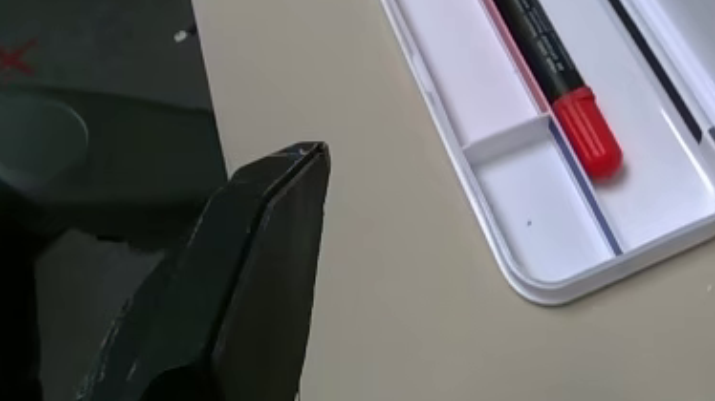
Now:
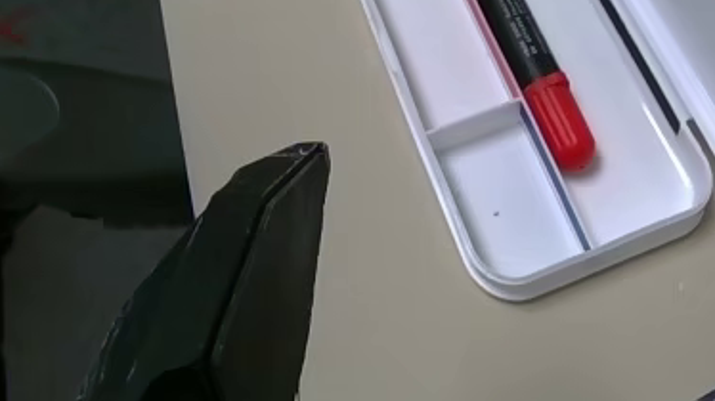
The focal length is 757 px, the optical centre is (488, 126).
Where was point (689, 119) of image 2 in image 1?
[710, 128]
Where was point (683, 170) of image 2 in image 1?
[706, 178]
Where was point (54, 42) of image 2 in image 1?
[63, 71]
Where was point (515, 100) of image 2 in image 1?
[544, 114]
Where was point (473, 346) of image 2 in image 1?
[513, 349]
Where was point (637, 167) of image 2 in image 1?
[663, 175]
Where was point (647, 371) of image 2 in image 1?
[680, 369]
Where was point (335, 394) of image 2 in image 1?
[383, 398]
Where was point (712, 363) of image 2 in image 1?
out of view
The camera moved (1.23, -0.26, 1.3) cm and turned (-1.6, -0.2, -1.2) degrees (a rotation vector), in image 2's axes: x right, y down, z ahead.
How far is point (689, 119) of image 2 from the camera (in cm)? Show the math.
Match in image 1: (710, 128)
Lens distortion: small
Corrected for the turn = (710, 128) rotated by (1.6, 0.2, 1.2) degrees = (713, 112)
Disparity in x = 713 − 689 = 24 px
Pixels from centre = 713 − 488 = 225 px
Depth = (focal length × move right − pixels from centre × move ahead) / disparity = (757 × 1.23 − 225 × 1.3) / 24 = (931.11 − 292.5) / 24 = 638.61 / 24 = 26.6 cm
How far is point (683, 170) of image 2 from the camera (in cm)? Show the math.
Match in image 1: (706, 178)
Lens distortion: small
Corrected for the turn = (706, 178) rotated by (1.6, 0.2, 1.2) degrees = (708, 161)
Disparity in x = 708 − 683 = 25 px
Pixels from centre = 708 − 488 = 220 px
Depth = (focal length × move right − pixels from centre × move ahead) / disparity = (757 × 1.23 − 220 × 1.3) / 25 = (931.11 − 286) / 25 = 645.11 / 25 = 25.8 cm
